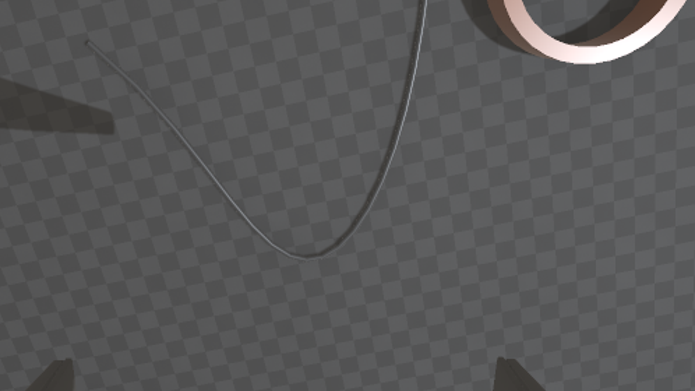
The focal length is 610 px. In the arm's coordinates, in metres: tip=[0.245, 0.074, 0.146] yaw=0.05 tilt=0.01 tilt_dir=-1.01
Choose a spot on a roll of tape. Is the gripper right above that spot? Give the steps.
Roll of tape: at (637, 25)
Where the gripper would land: (283, 164)
Offset right in the image ≈ 0.168 m
Offset up in the image ≈ 0.072 m
Image right, in the arm's axes = (cos(yaw), sin(yaw)) = (cos(0.05), sin(0.05)) = (0.999, 0.050)
Image up, in the arm's axes = (-sin(yaw), cos(yaw)) = (-0.050, 0.999)
Move = offset right × image right + offset up × image up = 0.168 × (0.999, 0.050) + 0.072 × (-0.050, 0.999) = (0.164, 0.080) m
New position = tip + move = (0.245, 0.074) + (0.164, 0.080) = (0.409, 0.154) m
Distance to move = √(0.164² + 0.080²) = 0.182 m
Lined up (within 0.02 m)? 0.182 ≥ 0.02, so no
